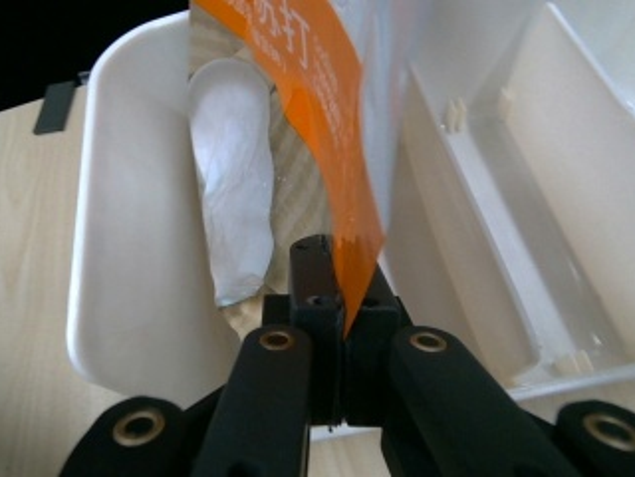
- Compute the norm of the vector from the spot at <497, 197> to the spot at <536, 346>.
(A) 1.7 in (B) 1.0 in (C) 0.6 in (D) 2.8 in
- D
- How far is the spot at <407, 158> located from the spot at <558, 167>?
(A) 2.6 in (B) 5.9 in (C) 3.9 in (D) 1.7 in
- A
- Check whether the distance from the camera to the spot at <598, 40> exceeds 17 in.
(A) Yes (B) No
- B
